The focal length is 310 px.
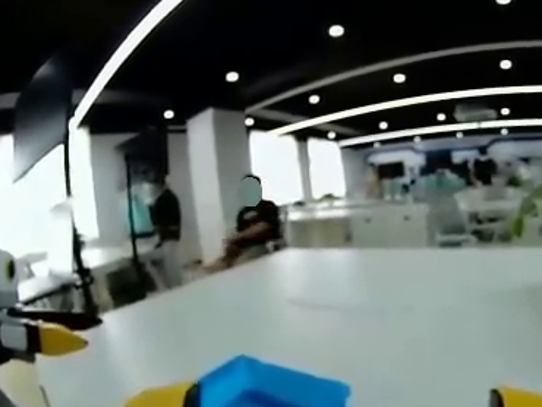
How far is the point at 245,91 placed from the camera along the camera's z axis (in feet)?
13.990

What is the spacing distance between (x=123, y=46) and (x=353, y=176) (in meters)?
4.340

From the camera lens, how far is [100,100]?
3.701m

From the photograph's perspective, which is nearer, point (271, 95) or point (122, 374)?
point (122, 374)

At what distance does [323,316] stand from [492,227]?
2403mm

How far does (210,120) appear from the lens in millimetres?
4204

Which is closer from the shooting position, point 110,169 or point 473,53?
point 473,53

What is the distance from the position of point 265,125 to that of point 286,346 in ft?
17.179

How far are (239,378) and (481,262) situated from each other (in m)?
0.769

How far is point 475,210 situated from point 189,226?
4.096 metres

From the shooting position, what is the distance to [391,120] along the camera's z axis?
16.526 feet

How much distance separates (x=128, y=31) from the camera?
7.066ft

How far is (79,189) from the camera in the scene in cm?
382.6

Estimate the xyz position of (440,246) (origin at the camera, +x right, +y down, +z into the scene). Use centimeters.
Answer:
(111.9, 27.6, 182.3)

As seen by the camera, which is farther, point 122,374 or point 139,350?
point 139,350

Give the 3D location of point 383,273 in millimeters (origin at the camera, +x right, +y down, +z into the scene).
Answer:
(322, 201, 837)

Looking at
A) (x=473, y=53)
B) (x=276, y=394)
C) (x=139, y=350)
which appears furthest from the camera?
(x=473, y=53)

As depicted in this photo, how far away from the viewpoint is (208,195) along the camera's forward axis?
434.9cm

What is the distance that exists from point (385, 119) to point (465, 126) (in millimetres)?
1418

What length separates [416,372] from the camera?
330mm

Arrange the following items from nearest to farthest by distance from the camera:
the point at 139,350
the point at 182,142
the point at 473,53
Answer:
1. the point at 139,350
2. the point at 473,53
3. the point at 182,142

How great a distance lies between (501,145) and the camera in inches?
161.49

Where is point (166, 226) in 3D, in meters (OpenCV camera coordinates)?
(-0.884, 0.168, 2.490)
